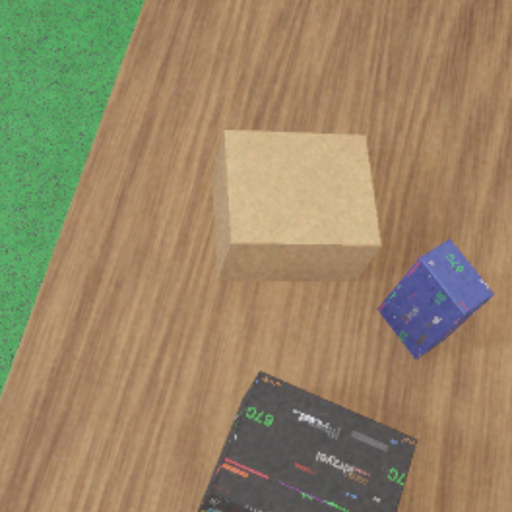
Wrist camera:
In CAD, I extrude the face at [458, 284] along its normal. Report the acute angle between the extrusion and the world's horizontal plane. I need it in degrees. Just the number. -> 89
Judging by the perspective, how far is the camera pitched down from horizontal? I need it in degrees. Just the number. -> 63
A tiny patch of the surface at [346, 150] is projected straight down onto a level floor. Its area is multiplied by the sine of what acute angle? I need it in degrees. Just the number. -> 90
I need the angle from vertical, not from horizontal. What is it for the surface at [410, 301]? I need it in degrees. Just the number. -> 0
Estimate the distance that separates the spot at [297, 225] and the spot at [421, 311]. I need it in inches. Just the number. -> 3
